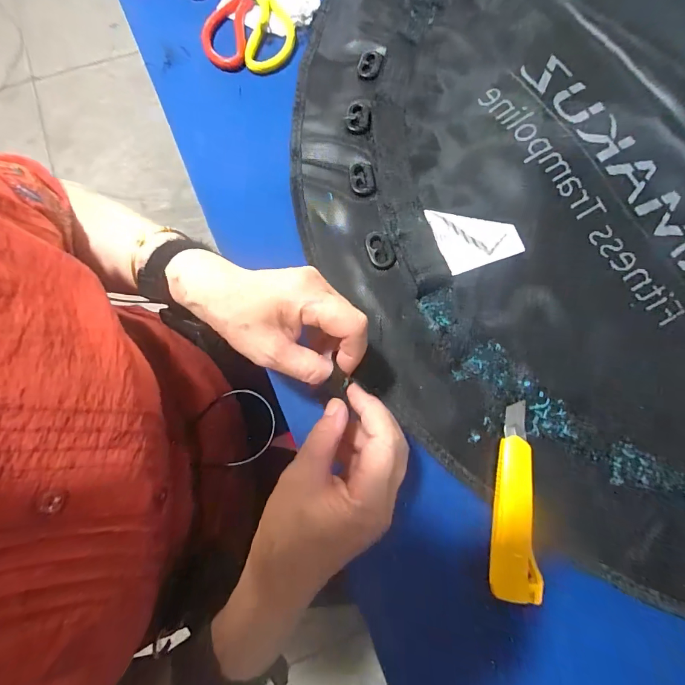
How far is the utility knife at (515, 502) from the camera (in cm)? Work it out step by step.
Edges: (517, 401), (517, 604)
Actual size across the view ≈ 17.5 cm
Size in the image = 604 - 401 = 203 px
Focal length ≈ 370 px
Depth = focal length × actual size / size in the image = 370 × 17.5 / 203 = 31.9 cm
